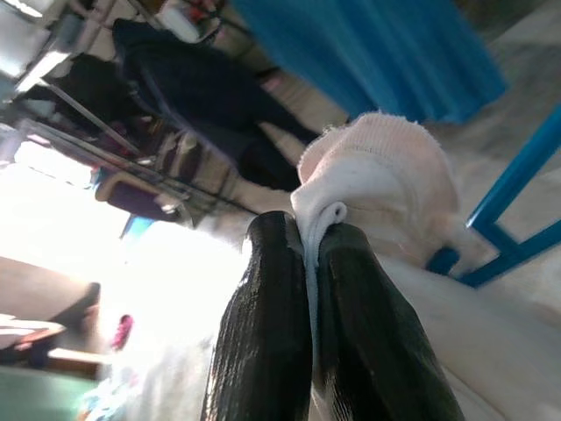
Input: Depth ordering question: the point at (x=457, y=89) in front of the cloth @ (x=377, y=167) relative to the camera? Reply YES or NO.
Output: NO
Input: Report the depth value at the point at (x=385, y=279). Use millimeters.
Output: about 66mm
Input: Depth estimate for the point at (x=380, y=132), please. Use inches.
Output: about 4.2in
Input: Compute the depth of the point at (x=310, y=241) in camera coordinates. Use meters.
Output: about 0.083m
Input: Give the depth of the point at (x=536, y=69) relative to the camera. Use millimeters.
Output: about 840mm
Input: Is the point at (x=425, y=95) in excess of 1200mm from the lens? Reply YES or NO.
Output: NO
